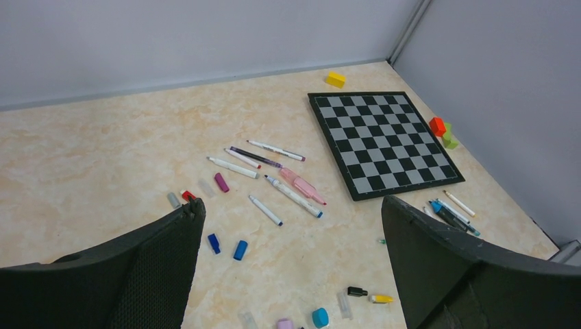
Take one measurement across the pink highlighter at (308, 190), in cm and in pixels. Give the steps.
True size: about 11.7 cm
Edge pixels: (280, 169), (325, 204)
Size in the image = sqrt((325 - 280)^2 + (204 - 169)^2) = 57 px
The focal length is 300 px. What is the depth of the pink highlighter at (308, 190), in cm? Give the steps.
Distance = focal length * true size / size in the image = 300 * 11.7 / 57 = 61.6 cm
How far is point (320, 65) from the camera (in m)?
0.887
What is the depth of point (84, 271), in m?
0.065
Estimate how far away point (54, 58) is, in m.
0.548
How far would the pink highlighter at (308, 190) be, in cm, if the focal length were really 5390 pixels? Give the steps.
Distance = focal length * true size / size in the image = 5390 * 11.7 / 57 = 1106.4 cm
